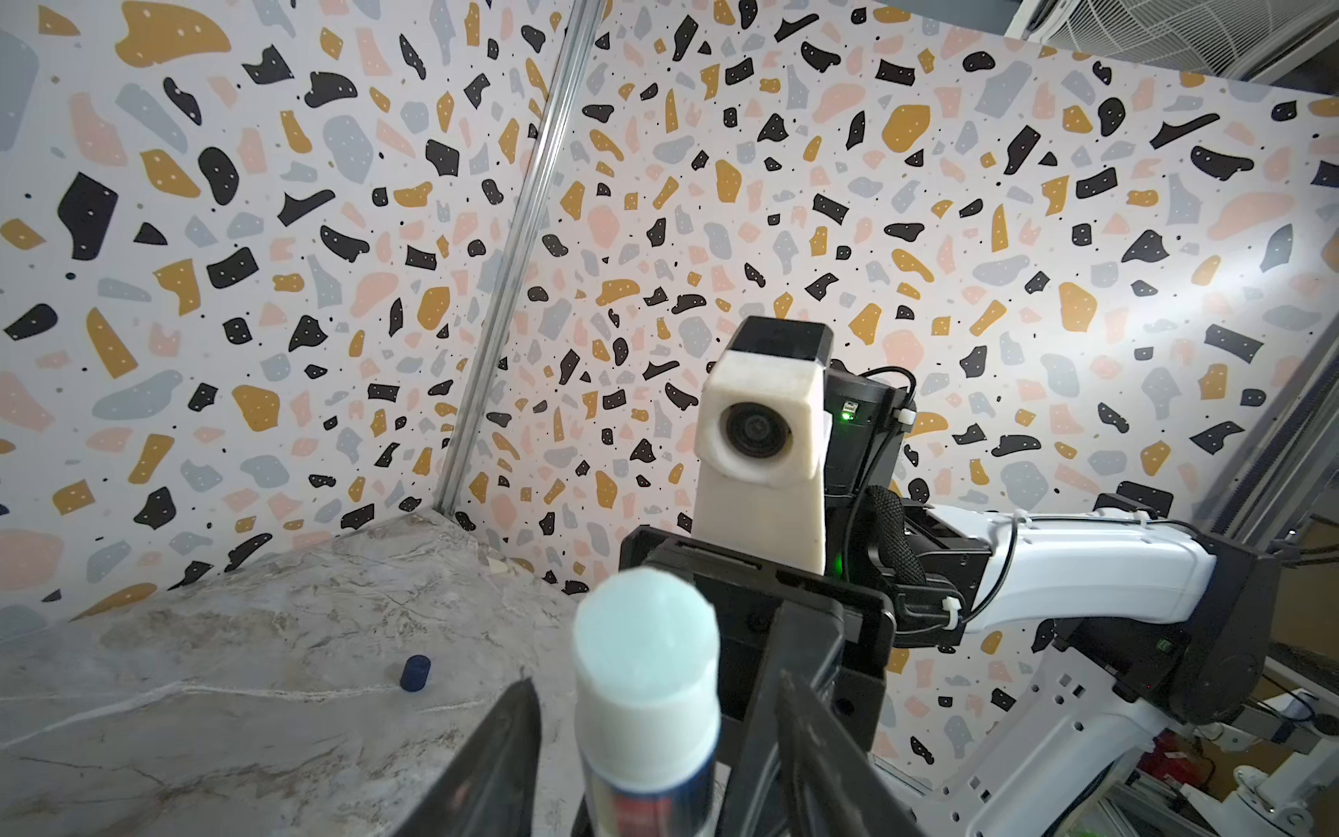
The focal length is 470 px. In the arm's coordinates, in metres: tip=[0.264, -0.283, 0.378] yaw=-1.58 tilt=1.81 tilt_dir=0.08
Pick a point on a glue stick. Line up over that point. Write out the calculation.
Glue stick: at (644, 632)
Where the gripper would land: below the picture
Error right in the picture: about -0.011 m
Error up in the picture: about -0.016 m, after correcting for the viewing angle (in raw pixels, the point is above the landing spot)
Picture right, in the arm's axes = (cos(yaw), sin(yaw)) = (cos(-1.58), sin(-1.58)) = (-0.009, -1.000)
Picture up, in the arm's axes = (-sin(yaw), cos(yaw)) = (1.000, -0.009)
Move = error right * picture right + error up * picture up = -0.011 * (-0.009, -1.000) + (-0.016) * (1.000, -0.009) = (-0.016, 0.011) m
New position = tip + move = (0.264, -0.283) + (-0.016, 0.011) = (0.248, -0.272) m
Length of the move = sqrt((-0.016)^2 + 0.011^2) = 0.019 m
Lined up before moving (within 0.02 m)? 0.019 < 0.02, so yes
